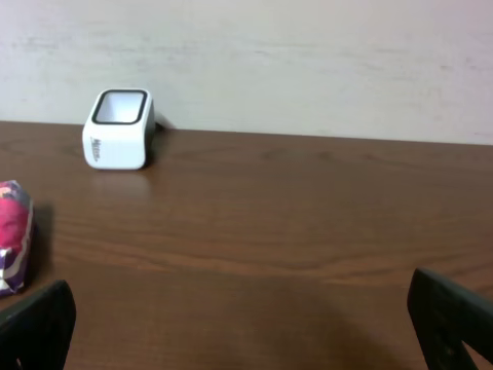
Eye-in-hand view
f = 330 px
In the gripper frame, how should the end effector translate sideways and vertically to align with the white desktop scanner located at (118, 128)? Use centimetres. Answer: Move 16.2 cm left and 5.2 cm down.
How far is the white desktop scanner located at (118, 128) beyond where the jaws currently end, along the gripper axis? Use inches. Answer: Still 15.0 in.
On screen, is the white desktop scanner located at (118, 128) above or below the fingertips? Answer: In the image, the white desktop scanner located at (118, 128) is above the fingertips.
